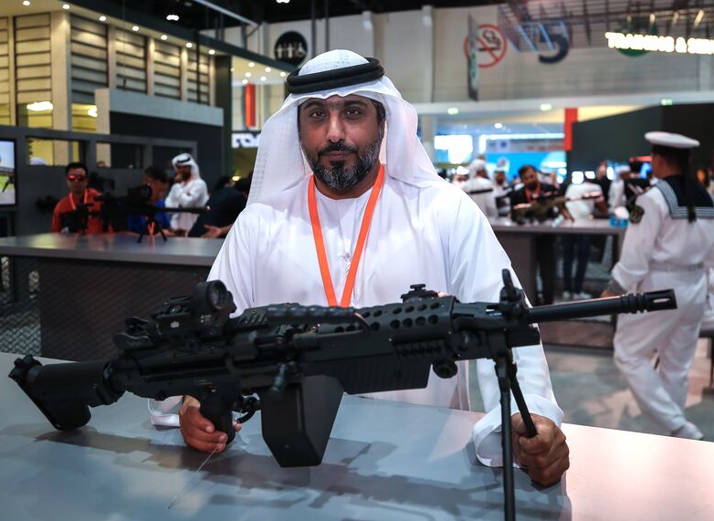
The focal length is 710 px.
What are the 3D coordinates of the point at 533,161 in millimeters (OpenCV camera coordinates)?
(5322, -2971, 21399)

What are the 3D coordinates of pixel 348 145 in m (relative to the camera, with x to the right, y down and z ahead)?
(-0.02, -0.27, 1.68)

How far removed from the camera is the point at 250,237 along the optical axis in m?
1.79

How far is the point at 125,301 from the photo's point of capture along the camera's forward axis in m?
3.83

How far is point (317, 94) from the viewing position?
1654 mm

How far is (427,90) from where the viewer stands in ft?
64.3

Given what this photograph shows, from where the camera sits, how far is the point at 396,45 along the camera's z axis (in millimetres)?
19744

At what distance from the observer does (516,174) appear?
65.5ft

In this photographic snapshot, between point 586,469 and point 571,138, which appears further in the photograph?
point 571,138

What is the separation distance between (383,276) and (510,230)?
16.1 ft

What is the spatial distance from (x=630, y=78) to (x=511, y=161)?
15.8 feet

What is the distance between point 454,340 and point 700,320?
11.9ft

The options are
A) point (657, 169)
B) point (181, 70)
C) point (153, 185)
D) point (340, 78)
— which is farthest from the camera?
point (181, 70)

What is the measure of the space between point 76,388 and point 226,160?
13183 millimetres

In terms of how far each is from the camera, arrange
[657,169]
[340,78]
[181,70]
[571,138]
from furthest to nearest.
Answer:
[571,138], [181,70], [657,169], [340,78]

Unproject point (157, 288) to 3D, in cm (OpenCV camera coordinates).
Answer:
(-103, 15, 368)

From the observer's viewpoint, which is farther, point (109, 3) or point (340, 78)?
point (109, 3)

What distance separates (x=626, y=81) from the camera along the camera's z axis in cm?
1800

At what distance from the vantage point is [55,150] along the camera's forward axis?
8779 mm

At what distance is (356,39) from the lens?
19387 mm

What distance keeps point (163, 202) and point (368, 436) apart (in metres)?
6.85

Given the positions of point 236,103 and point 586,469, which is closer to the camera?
point 586,469

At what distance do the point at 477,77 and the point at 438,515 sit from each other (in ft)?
59.6
